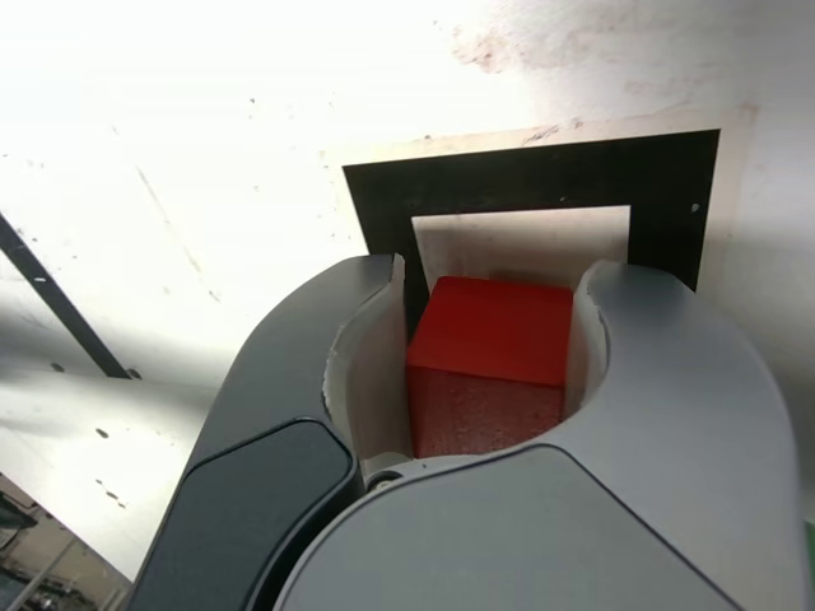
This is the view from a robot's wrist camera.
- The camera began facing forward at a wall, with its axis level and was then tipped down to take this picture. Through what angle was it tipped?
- 46 degrees
